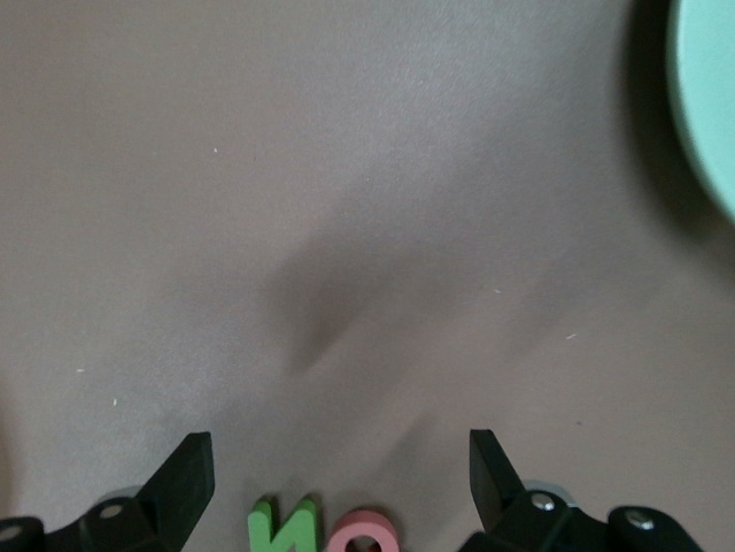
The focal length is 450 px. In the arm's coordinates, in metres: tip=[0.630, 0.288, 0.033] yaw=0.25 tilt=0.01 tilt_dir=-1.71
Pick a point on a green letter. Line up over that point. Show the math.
Green letter: at (296, 534)
Where the gripper would land: (345, 401)
Error right in the picture ≈ -0.023 m
Error up in the picture ≈ -0.062 m
Picture right, in the arm's axes = (cos(yaw), sin(yaw)) = (cos(0.25), sin(0.25)) = (0.969, 0.247)
Picture up, in the arm's axes = (-sin(yaw), cos(yaw)) = (-0.247, 0.969)
Move = error right × picture right + error up × picture up = -0.023 × (0.969, 0.247) + (-0.062) × (-0.247, 0.969) = (-0.007, -0.066) m
Target = tip + move = (0.630, 0.288) + (-0.007, -0.066) = (0.623, 0.222) m
Distance to move = √((-0.007)² + (-0.066)²) = 0.066 m
Already lined up (within 0.02 m)? 0.066 ≥ 0.02, so no
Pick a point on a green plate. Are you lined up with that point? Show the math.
Green plate: at (701, 62)
Where the gripper would land: (345, 401)
Error right in the picture ≈ 0.146 m
Error up in the picture ≈ 0.141 m
Picture right, in the arm's axes = (cos(yaw), sin(yaw)) = (cos(0.25), sin(0.25)) = (0.969, 0.247)
Picture up, in the arm's axes = (-sin(yaw), cos(yaw)) = (-0.247, 0.969)
Move = error right × picture right + error up × picture up = 0.146 × (0.969, 0.247) + 0.141 × (-0.247, 0.969) = (0.107, 0.173) m
Target = tip + move = (0.630, 0.288) + (0.107, 0.173) = (0.737, 0.461) m
Distance to move = √(0.107² + 0.173²) = 0.203 m
Lined up (within 0.02 m)? 0.203 ≥ 0.02, so no
